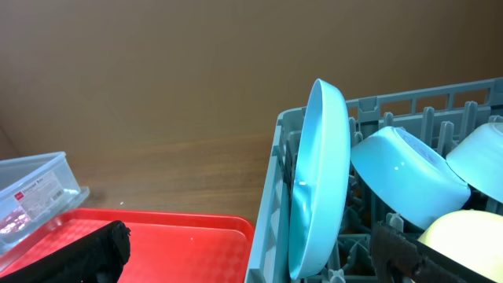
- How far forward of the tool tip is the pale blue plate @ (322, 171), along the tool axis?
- Moving straight along its axis, the tool tip reaches the level of the pale blue plate @ (322, 171) after 6.8 cm.
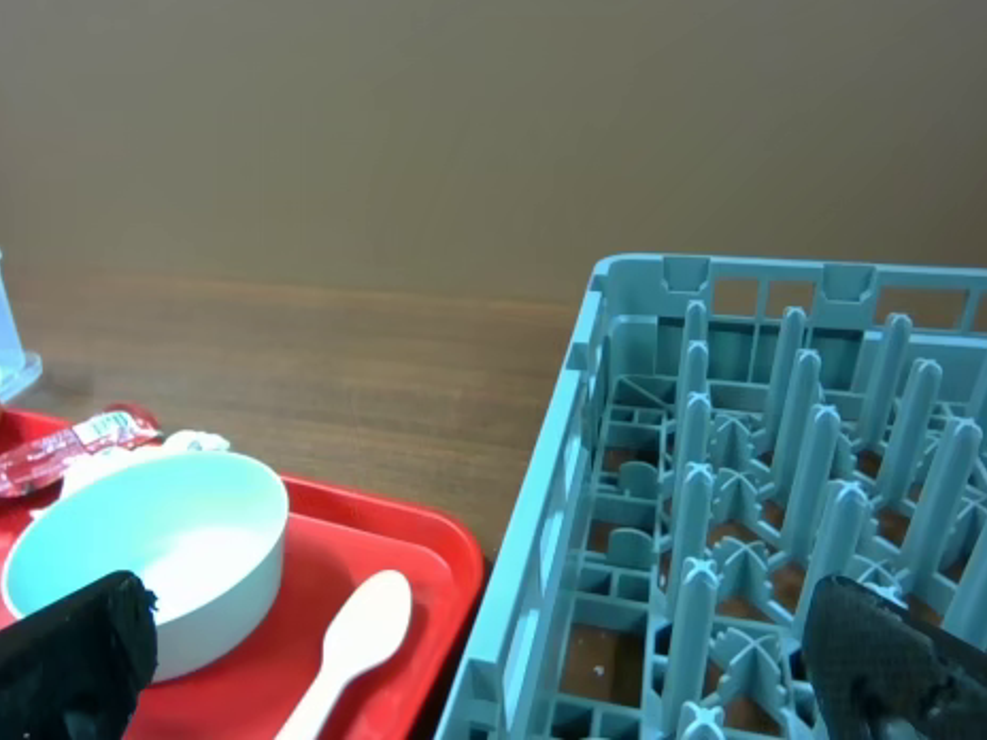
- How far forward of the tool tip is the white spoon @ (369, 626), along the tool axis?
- Moving straight along its axis, the tool tip reaches the level of the white spoon @ (369, 626) after 15.3 cm.
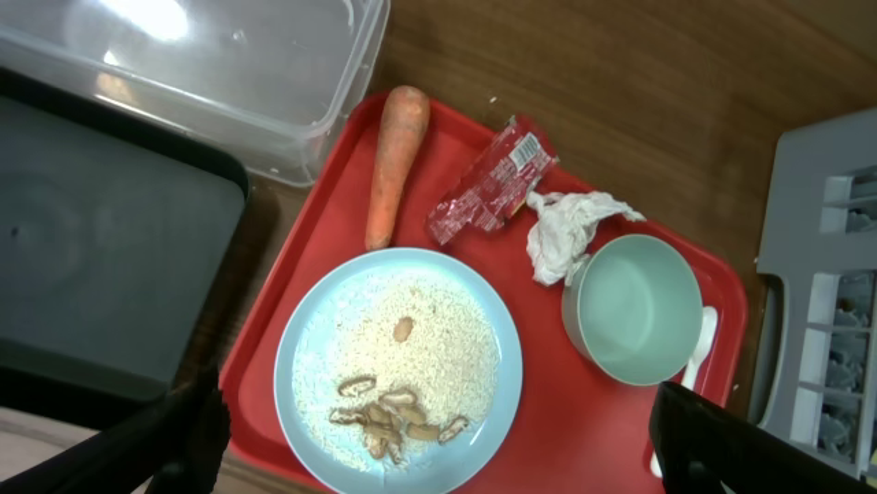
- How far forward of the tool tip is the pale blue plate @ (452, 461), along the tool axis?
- Moving straight along its axis, the tool tip reaches the level of the pale blue plate @ (452, 461) after 16.2 cm.
